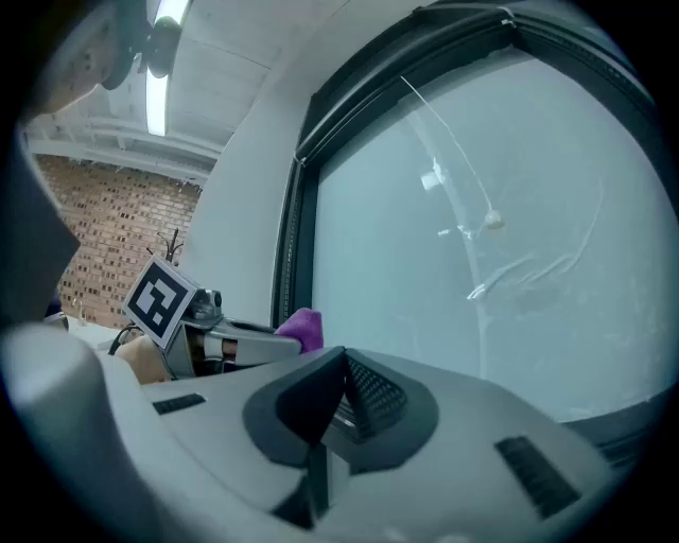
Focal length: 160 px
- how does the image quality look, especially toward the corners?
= fisheye view, a bit soft, with black corners
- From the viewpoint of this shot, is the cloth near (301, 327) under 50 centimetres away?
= yep
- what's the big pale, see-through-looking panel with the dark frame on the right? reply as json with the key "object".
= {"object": "window"}
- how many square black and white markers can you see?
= there is one square black and white marker.
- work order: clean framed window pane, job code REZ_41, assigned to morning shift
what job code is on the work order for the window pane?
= REZ_41
